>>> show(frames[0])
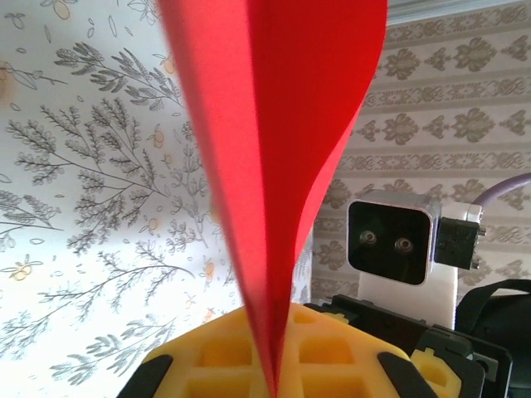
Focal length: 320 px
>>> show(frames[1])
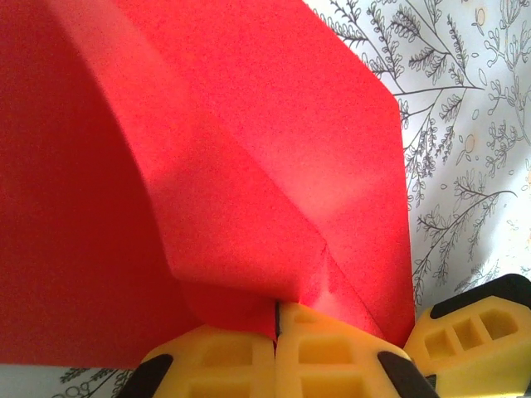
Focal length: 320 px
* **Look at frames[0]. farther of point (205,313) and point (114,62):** Point (205,313)
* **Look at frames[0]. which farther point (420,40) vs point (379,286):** Point (420,40)
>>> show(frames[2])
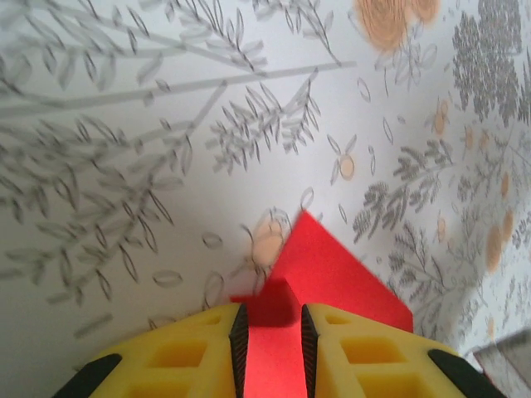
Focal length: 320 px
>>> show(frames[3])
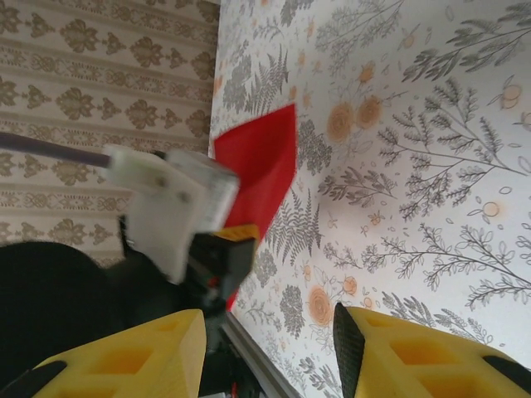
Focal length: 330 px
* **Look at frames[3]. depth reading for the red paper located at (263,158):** 24.9 cm
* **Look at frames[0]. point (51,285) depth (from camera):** 18.2 cm
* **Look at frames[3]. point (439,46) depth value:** 23.3 cm
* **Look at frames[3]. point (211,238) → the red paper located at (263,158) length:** 7.3 cm
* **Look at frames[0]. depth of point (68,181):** 19.0 cm
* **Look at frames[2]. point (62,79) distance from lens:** 6.6 cm
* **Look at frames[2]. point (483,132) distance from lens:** 23.0 cm
